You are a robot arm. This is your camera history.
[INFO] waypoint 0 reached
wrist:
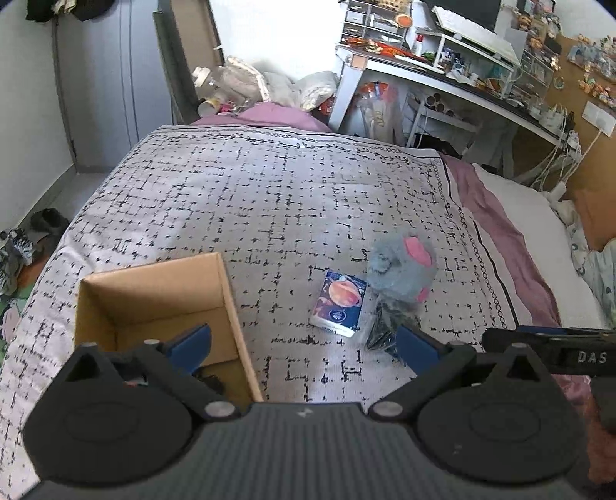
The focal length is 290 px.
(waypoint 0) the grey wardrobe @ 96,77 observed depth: 89 cm
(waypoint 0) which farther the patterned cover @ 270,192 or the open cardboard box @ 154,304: The patterned cover
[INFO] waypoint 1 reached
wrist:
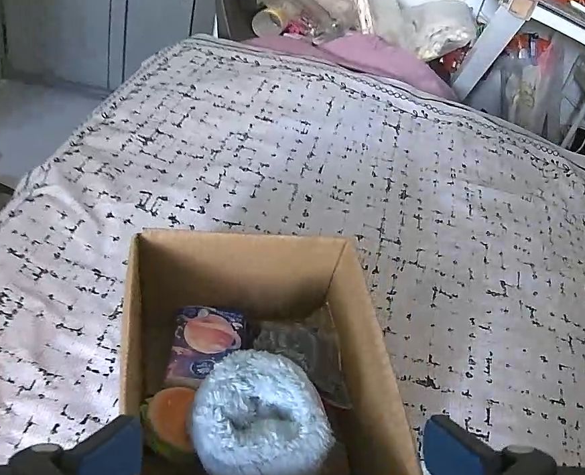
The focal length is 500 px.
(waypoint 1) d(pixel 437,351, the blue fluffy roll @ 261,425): 20 cm
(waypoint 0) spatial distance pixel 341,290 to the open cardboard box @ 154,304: 21 cm
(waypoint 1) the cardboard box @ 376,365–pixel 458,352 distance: 15 cm
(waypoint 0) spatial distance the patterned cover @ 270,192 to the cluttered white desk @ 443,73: 72 cm
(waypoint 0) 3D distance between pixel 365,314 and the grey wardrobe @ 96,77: 151 cm
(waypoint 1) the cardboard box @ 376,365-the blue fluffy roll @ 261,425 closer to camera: The blue fluffy roll
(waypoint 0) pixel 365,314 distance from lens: 34 cm
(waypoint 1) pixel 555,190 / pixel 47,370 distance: 67 cm
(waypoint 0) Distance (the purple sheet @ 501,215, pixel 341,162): 38 cm
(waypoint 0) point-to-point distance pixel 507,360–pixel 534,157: 128 cm
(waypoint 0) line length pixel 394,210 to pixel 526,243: 35 cm
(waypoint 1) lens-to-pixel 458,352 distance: 41 cm
